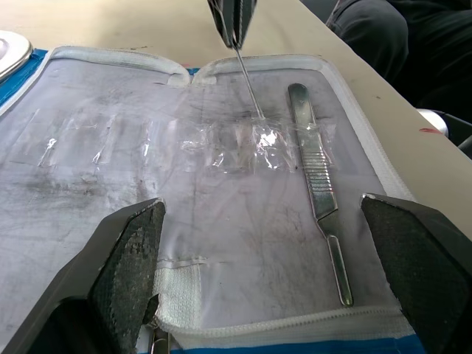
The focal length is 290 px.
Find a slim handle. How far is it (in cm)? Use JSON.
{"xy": [333, 243], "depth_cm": 9.4}
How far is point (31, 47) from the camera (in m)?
0.203
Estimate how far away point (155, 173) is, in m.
0.114
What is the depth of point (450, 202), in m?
0.110
